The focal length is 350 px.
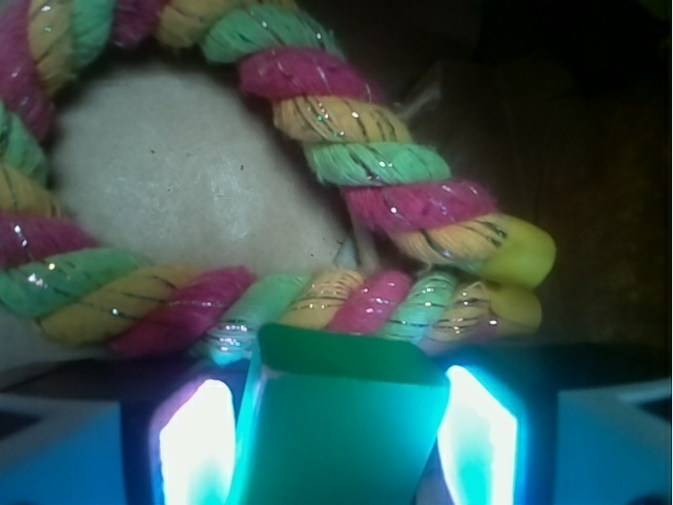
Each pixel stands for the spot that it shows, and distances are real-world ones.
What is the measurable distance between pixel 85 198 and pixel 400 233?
6.0 cm

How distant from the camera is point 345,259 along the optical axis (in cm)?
7.9

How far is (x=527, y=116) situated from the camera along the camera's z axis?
8.7 cm

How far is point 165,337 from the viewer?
0.205 feet

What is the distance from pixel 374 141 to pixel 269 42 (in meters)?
0.026

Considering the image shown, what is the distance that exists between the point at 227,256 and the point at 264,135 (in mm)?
28

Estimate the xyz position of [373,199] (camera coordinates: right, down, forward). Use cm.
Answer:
(1.0, -1.1, 6.4)

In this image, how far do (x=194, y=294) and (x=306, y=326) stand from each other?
2.2cm

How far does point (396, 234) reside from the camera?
66 millimetres

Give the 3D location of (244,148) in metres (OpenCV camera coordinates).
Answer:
(-0.016, -0.023, 0.074)

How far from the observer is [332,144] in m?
0.063

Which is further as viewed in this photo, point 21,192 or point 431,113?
point 431,113

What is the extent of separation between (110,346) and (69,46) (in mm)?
54

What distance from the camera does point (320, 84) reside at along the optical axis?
0.061 m

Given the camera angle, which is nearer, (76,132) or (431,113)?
(76,132)

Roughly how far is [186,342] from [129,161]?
0.121 ft

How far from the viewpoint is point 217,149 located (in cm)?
7.2

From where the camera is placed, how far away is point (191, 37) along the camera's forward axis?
62 mm

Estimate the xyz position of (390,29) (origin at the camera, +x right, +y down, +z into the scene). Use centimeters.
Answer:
(1.7, -5.5, 8.2)

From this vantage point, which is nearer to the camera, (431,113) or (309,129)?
(309,129)

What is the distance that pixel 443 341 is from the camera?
0.070 metres
